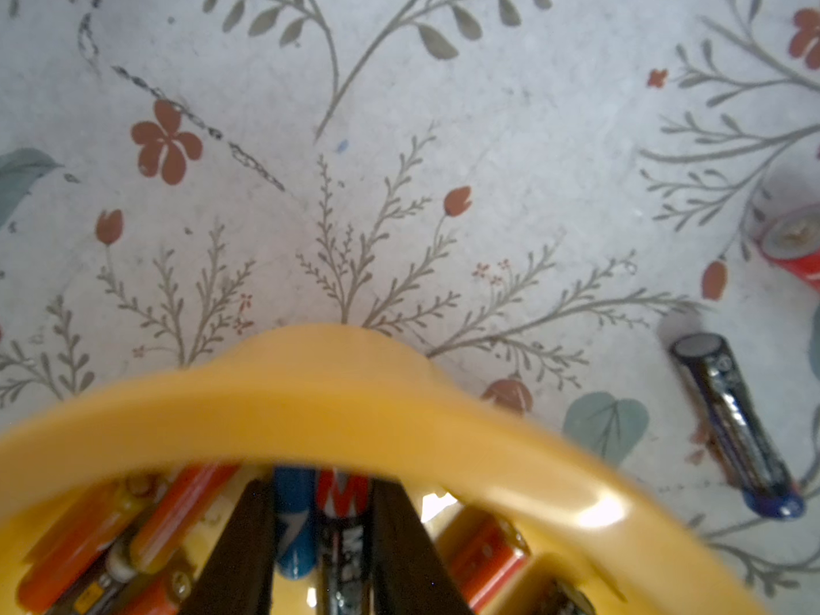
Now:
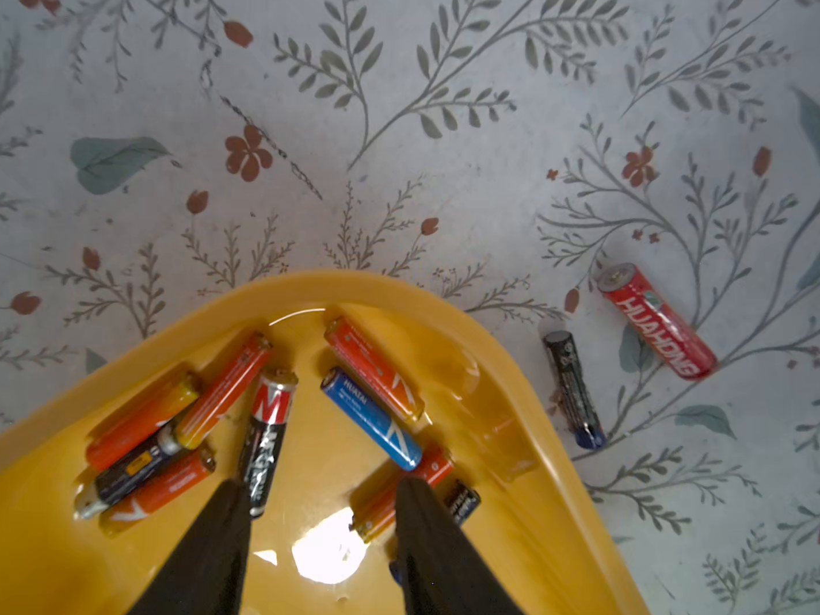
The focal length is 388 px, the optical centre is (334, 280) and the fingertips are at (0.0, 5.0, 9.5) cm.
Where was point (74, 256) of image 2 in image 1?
out of view
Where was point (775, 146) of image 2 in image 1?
out of view
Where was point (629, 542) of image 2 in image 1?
out of view
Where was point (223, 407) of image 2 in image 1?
[193, 513]
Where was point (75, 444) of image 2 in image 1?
[11, 572]
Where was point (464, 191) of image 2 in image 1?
[507, 136]
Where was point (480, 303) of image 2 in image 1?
[556, 307]
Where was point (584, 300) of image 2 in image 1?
[737, 276]
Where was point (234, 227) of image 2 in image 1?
[166, 254]
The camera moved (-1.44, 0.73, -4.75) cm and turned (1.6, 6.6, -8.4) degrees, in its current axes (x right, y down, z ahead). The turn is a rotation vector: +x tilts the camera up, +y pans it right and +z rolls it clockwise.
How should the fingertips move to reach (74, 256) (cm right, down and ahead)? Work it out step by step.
In image 1: out of view, so can't triangulate
Depth ≈ 13.4 cm
Right of the camera = (x − centre x) × depth ÷ focal length = (74 − 334) × 13.4 ÷ 388 = -9.0 cm
Down from the camera = (y − centre y) × depth ÷ focal length = (256 − 280) × 13.4 ÷ 388 = -0.8 cm
From the fingertips = (right, down, depth) − fingertips = (-9.0, -0.8, 13.4) − (0.0, 5.0, 9.5) = (-9.0, -5.8, 3.9) cm
Is that point where the fingertips would close? no
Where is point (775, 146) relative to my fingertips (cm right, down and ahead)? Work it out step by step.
In image 1: out of view, so can't triangulate
Depth ≈ 14.0 cm
Right of the camera ≈ 16.0 cm
Down from the camera ≈ -4.5 cm
From the fingertips = (right, down, depth) − fingertips = (16.0, -4.5, 14.0) − (0.0, 5.0, 9.5) = (16.0, -9.5, 4.5) cm
Is that point where the fingertips would close? no
